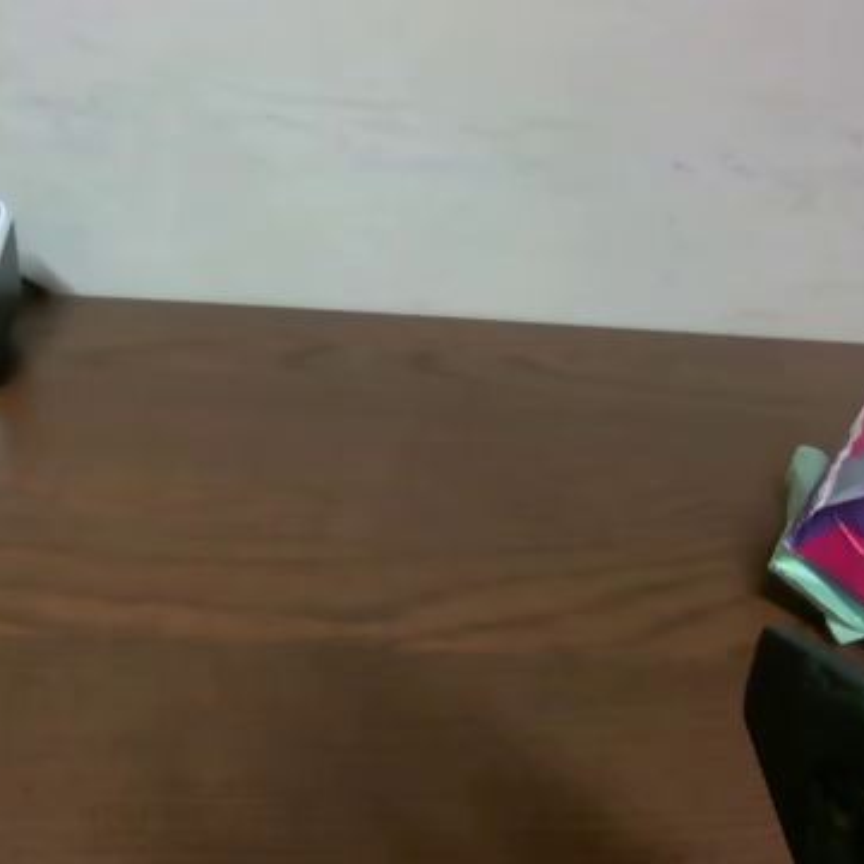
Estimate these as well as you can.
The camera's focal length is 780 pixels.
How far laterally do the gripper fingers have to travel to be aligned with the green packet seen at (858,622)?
22.0 centimetres to the right

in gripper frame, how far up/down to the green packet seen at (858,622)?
14.0 centimetres down

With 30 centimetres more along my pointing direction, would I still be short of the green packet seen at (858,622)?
nope

